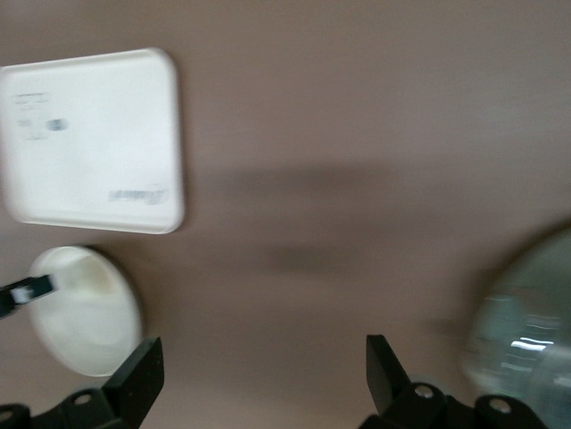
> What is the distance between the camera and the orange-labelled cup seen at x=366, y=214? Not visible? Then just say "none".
none
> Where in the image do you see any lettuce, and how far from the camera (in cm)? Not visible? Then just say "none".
none
